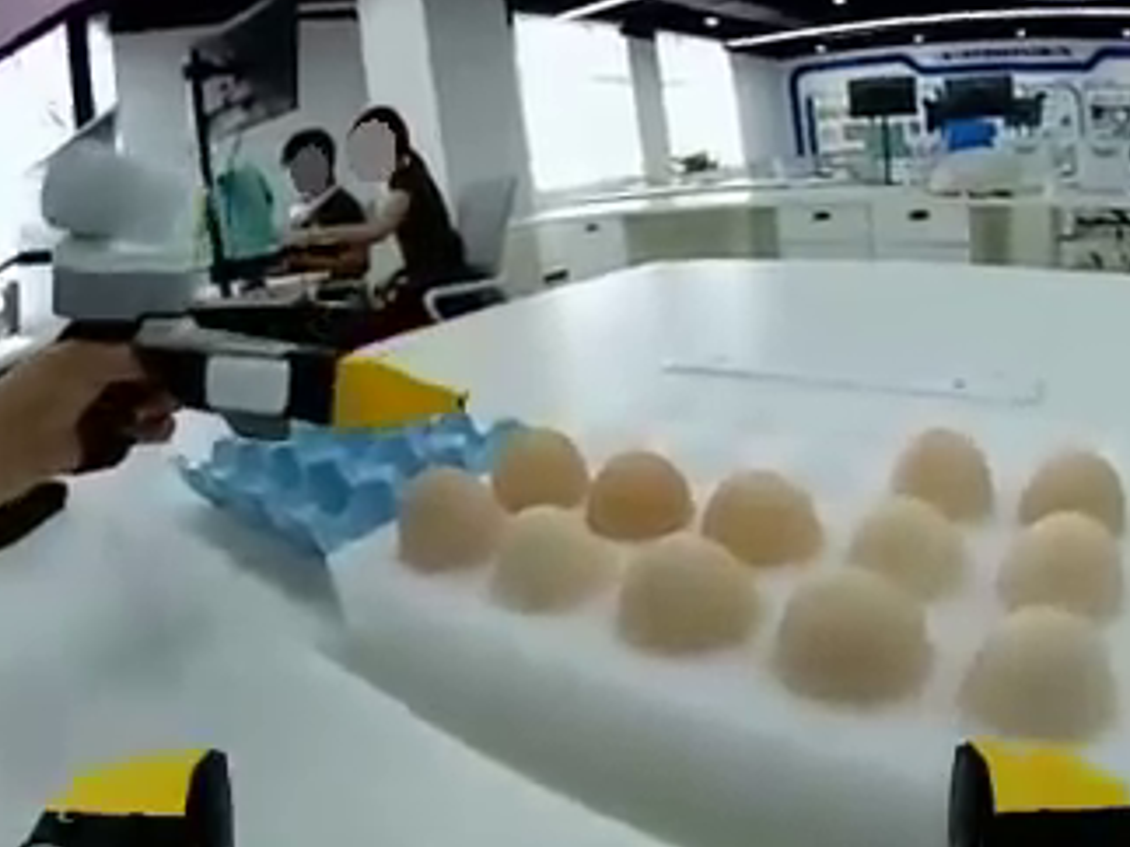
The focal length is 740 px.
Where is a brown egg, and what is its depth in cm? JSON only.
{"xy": [641, 498], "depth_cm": 27.7}
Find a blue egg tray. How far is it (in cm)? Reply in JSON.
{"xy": [323, 488], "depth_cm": 37.4}
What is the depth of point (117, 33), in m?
3.869
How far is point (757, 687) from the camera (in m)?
0.181
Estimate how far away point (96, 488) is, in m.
0.507
